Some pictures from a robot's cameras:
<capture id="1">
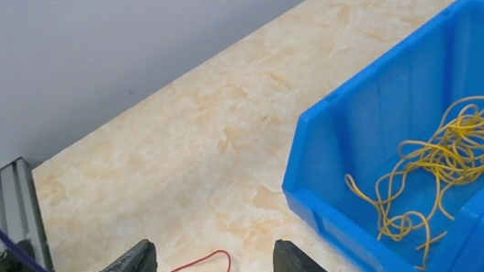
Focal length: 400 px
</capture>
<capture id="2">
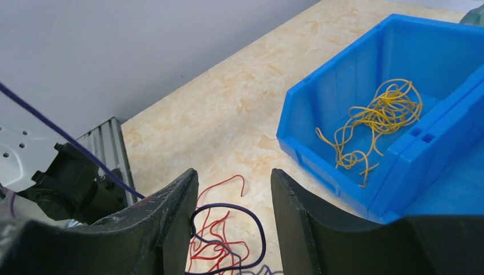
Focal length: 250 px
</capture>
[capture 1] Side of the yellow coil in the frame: right.
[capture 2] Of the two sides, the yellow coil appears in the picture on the right.
